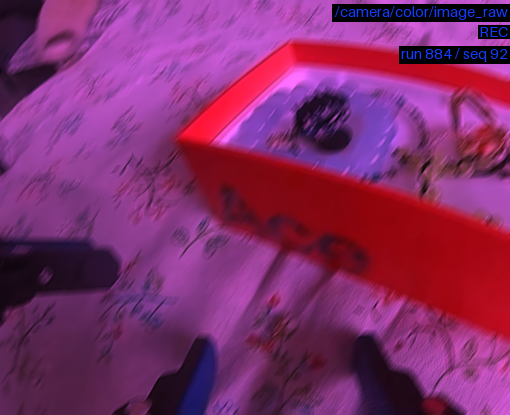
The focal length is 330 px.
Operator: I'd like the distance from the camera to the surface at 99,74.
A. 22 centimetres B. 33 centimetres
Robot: B
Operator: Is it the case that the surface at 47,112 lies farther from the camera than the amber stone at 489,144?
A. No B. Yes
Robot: B
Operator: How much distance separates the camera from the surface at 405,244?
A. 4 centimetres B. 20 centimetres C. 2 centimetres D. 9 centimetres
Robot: D
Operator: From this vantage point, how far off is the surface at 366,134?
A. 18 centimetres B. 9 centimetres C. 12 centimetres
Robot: C
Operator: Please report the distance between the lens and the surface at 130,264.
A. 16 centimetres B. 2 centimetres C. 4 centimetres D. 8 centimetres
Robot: A
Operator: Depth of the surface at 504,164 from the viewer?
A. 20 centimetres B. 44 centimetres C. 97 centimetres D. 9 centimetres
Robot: D
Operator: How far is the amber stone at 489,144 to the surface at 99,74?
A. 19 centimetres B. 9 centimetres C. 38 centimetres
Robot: C
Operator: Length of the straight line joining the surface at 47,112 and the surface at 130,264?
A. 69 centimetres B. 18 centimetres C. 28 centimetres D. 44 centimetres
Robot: C
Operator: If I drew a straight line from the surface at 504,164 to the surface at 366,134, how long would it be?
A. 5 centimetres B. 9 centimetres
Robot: A
